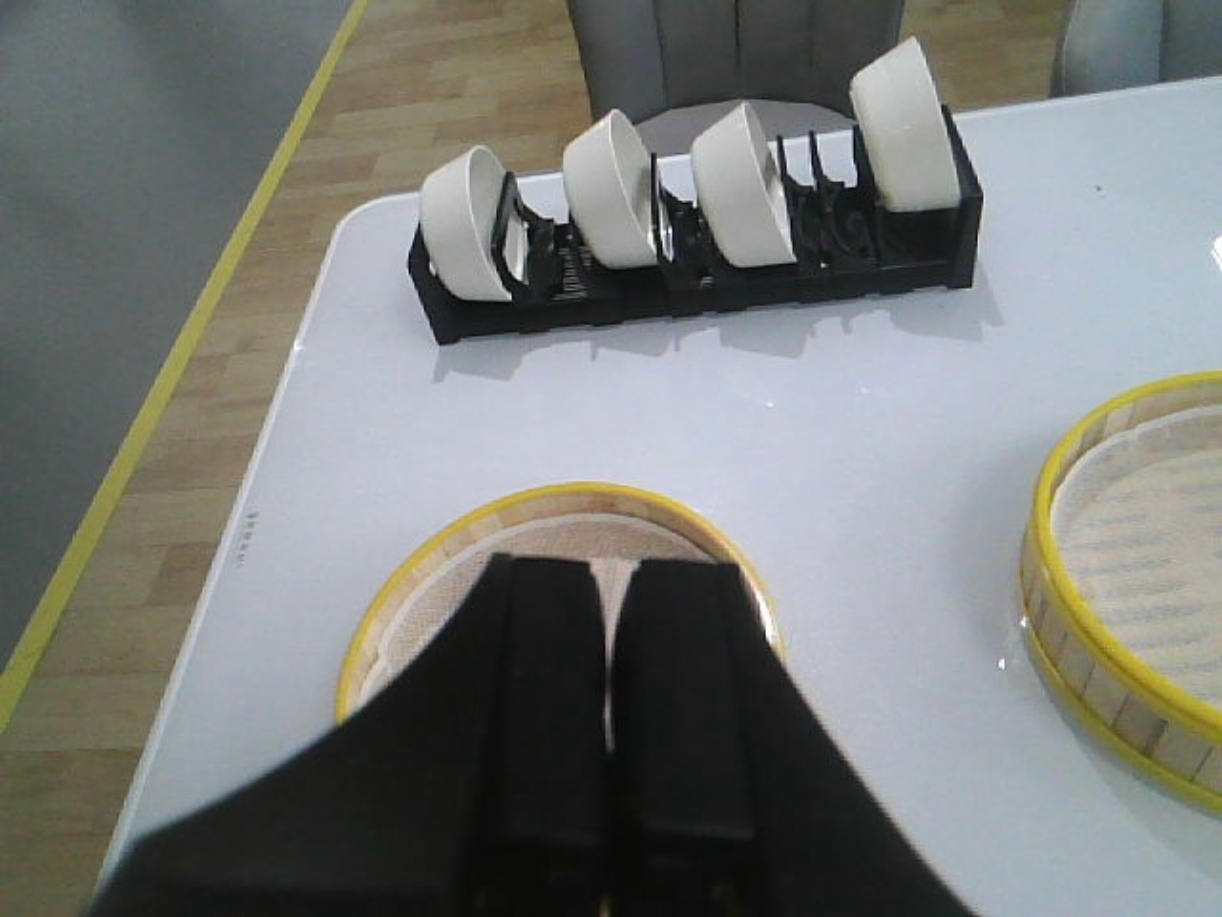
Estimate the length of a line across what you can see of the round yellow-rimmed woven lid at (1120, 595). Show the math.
True size: about 18.2 cm
Opposite edges: (1120, 396), (1120, 753)
Size in the image = 753 - 396 = 357 px
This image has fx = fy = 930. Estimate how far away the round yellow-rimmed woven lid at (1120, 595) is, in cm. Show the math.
Depth = focal length * true size / size in the image = 930 * 18.2 / 357 = 47.4 cm
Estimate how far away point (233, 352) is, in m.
2.096
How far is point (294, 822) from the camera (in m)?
0.067
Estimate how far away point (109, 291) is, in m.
1.923
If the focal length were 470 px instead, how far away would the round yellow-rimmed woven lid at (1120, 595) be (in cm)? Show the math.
Depth = focal length * true size / size in the image = 470 * 18.2 / 357 = 24.0 cm
